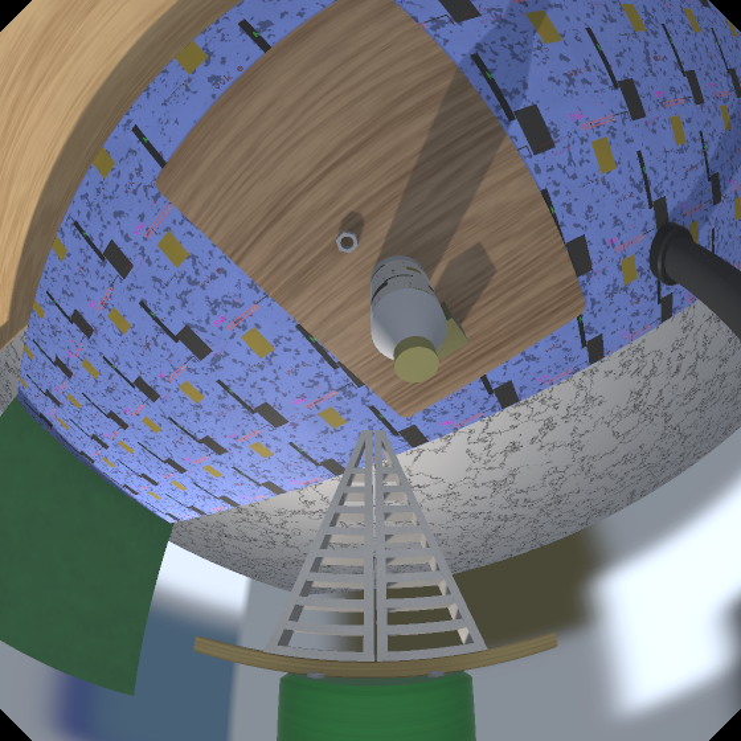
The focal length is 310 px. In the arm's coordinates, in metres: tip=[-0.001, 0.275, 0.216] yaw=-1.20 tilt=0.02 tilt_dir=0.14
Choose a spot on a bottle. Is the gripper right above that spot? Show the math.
Bottle: at (406, 318)
Spot straight below the gripper: (370, 270)
Offset right in the picture ≈ 0.026 m
Offset up in the picture ≈ 0.006 m (as if seen from straight overhead; perspective puts the point's pixel below the landing spot)
Picture right, in the arm's axes = (cos(yaw), sin(yaw)) = (cos(-1.20), sin(-1.20)) = (0.362, -0.932)
Picture up, in the arm's axes = (-sin(yaw), cos(yaw)) = (0.932, 0.362)
Move = offset right * picture right + offset up * picture up = 0.026 * (0.362, -0.932) + 0.006 * (0.932, 0.362) = (0.015, -0.022) m
Target = tip + move = (-0.001, 0.275) + (0.015, -0.022) = (0.014, 0.253) m
Distance to move = sqrt(0.015^2 + (-0.022)^2) = 0.027 m
Lined up (within 0.02 m)? 0.027 >= 0.02, so no
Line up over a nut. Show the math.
Nut: at (347, 248)
Spot straight below the gripper: (370, 270)
Offset right in the picture ≈ -0.022 m
Offset up in the picture ≈ 0.027 m
Picture right, in the arm's axes = (cos(yaw), sin(yaw)) = (cos(-1.20), sin(-1.20)) = (0.362, -0.932)
Picture up, in the arm's axes = (-sin(yaw), cos(yaw)) = (0.932, 0.362)
Move = offset right * picture right + offset up * picture up = -0.022 * (0.362, -0.932) + 0.027 * (0.932, 0.362) = (0.017, 0.030) m
Target = tip + move = (-0.001, 0.275) + (0.017, 0.030) = (0.016, 0.305) m
Distance to move = sqrt(0.017^2 + 0.030^2) = 0.034 m
Lined up before moving (within 0.02 m)? 0.034 >= 0.02, so no
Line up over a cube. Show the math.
Cube: at (453, 335)
Spot straight below the gripper: (370, 270)
Offset right in the picture ≈ 0.086 m
Offset up in the picture ≈ -0.058 m
Picture right, in the arm's axes = (cos(yaw), sin(yaw)) = (cos(-1.20), sin(-1.20)) = (0.362, -0.932)
Picture up, in the arm's axes = (-sin(yaw), cos(yaw)) = (0.932, 0.362)
Move = offset right * picture right + offset up * picture up = 0.086 * (0.362, -0.932) + (-0.058) * (0.932, 0.362) = (-0.023, -0.101) m
Target = tip + move = (-0.001, 0.275) + (-0.023, -0.101) = (-0.024, 0.174) m
Distance to move = sqrt((-0.023)^2 + (-0.101)^2) = 0.104 m
Lined up before moving (within 0.02 m)? 0.104 >= 0.02, so no
